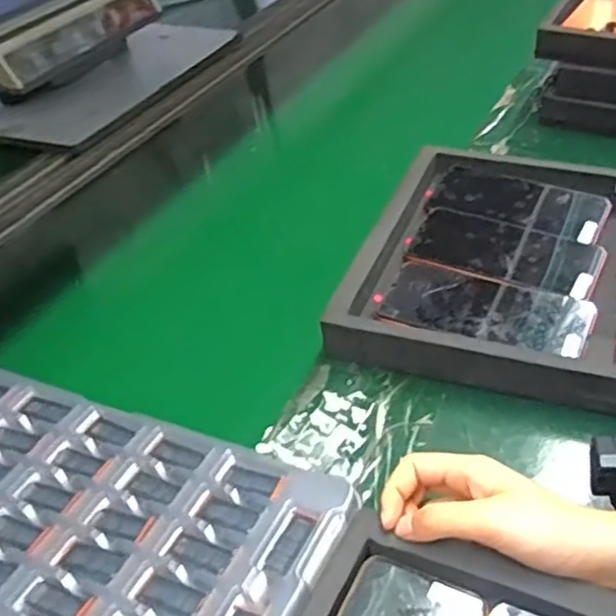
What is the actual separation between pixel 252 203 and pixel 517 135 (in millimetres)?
1487

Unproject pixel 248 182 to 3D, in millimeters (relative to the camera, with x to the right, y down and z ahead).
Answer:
(-176, -389, 2246)

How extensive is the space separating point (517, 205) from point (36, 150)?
61.8cm

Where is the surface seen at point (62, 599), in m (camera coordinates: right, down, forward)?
(-0.133, 0.161, 0.388)

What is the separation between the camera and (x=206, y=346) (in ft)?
7.294

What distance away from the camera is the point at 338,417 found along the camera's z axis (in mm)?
512

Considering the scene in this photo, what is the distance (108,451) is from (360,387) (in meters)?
0.185

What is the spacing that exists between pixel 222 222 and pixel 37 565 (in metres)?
1.865

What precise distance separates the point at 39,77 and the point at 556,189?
708mm

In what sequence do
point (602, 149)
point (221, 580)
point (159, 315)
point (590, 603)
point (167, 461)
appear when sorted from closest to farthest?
point (590, 603) < point (221, 580) < point (167, 461) < point (602, 149) < point (159, 315)

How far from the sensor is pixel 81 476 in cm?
45.2

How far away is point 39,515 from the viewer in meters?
0.436

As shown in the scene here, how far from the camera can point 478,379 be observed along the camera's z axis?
51.2 centimetres

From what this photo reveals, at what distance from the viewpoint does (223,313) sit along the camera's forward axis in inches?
88.01

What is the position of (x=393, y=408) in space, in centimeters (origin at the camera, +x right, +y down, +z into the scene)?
(6.6, 7.7, 51.4)

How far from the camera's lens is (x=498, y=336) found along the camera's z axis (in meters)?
0.520

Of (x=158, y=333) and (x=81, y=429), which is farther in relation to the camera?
(x=158, y=333)

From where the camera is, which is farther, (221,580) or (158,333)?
(158,333)

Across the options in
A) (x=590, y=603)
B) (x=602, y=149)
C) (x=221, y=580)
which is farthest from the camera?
(x=602, y=149)

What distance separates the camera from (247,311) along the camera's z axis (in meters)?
2.297

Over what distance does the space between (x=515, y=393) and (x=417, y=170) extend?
0.300m

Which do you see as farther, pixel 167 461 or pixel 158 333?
pixel 158 333

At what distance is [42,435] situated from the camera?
0.489 metres
